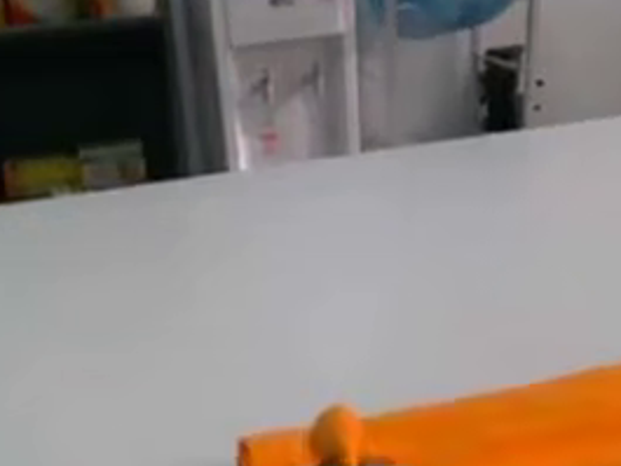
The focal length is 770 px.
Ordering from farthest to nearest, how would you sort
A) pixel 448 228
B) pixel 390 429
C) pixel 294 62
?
1. pixel 294 62
2. pixel 448 228
3. pixel 390 429

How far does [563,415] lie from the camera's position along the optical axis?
284 millimetres

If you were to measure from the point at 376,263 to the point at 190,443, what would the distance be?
197 millimetres

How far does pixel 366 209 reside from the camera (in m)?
0.570

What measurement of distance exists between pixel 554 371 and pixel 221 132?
135.2cm

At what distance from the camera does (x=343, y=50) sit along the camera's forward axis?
5.350 feet

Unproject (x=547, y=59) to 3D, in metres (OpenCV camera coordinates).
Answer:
(0.666, -0.483, 2.210)

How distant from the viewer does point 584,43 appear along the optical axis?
7.302 ft

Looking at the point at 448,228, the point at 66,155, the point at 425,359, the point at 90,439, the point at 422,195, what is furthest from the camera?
the point at 66,155

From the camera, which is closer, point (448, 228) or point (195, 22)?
point (448, 228)

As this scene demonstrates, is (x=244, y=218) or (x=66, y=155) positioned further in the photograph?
(x=66, y=155)

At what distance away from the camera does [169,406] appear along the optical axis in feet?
1.130

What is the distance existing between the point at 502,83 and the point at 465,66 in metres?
0.140

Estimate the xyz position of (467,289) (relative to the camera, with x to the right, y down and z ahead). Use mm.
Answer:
(89, 33, 437)

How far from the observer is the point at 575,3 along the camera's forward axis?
2.174 m

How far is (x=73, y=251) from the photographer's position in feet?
1.733

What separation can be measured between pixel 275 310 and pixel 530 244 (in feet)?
0.571

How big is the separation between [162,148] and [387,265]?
1.517 meters

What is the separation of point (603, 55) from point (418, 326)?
2.091m

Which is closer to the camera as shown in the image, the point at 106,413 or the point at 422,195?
the point at 106,413

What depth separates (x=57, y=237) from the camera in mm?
555

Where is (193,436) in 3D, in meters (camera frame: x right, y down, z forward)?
(-0.050, 0.087, 0.322)

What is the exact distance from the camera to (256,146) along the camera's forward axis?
165.8 cm
